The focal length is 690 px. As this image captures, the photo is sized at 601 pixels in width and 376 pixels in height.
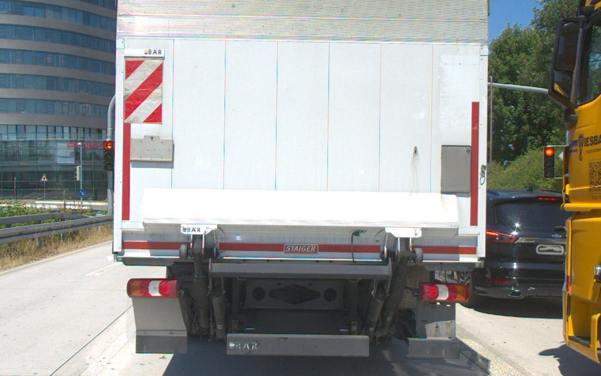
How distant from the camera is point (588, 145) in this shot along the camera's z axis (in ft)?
18.9

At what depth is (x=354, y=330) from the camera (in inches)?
200

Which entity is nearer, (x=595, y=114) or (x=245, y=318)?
(x=245, y=318)

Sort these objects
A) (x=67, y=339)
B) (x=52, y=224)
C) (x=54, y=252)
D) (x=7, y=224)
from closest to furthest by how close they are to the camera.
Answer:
1. (x=67, y=339)
2. (x=7, y=224)
3. (x=54, y=252)
4. (x=52, y=224)

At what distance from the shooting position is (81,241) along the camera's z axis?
19865 millimetres

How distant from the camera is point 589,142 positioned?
5.74 meters

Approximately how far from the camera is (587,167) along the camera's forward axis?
5.79 m

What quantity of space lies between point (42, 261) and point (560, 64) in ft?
40.1

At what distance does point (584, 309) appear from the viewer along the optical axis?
5.95 metres

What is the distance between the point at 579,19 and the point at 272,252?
10.3 feet

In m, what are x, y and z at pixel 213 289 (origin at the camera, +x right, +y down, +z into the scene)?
(-0.86, 0.96, 6.82)

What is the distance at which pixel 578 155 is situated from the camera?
19.7ft

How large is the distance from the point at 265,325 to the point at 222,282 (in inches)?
66.8

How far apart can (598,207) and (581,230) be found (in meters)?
0.36

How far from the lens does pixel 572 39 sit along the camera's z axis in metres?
5.76

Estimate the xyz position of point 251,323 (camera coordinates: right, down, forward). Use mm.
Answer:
(-355, 930, 4978)

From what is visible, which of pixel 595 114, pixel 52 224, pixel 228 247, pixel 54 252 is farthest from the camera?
pixel 52 224

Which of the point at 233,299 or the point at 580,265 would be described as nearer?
the point at 233,299

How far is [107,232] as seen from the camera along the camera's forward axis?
23445 millimetres

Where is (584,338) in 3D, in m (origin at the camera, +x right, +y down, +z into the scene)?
(2.29, 1.16, 5.70)

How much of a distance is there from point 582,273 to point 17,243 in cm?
1488

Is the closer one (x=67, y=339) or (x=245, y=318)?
(x=245, y=318)

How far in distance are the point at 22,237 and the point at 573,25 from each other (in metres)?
13.2
